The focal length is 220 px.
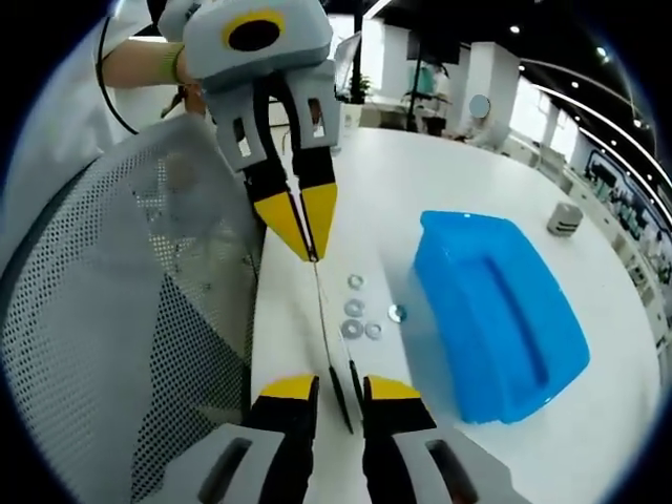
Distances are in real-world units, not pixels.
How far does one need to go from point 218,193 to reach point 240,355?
5.94 inches

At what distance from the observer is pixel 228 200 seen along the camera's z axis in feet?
0.64

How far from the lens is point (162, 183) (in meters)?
0.13

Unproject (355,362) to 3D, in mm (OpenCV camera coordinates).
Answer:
(11, 63, 140)

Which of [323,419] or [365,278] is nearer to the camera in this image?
[323,419]

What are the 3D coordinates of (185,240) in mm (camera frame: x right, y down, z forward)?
(-122, -23, 145)

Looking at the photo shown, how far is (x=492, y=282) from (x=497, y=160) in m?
0.70

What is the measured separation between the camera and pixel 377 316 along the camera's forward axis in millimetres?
165

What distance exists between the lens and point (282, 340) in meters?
0.15

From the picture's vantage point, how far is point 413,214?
26.1 cm

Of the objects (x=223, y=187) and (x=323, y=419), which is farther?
(x=223, y=187)

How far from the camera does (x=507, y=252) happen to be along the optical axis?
0.18 metres

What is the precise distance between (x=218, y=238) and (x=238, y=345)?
0.10m

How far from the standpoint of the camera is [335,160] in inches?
14.74

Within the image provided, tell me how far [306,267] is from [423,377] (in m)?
0.13

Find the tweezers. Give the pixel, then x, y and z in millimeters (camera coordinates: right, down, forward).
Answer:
(338,390), at (0, 77, 127)

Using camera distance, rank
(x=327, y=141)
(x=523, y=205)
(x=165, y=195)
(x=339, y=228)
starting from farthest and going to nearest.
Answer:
1. (x=523, y=205)
2. (x=339, y=228)
3. (x=165, y=195)
4. (x=327, y=141)

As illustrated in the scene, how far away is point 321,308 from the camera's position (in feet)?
0.55
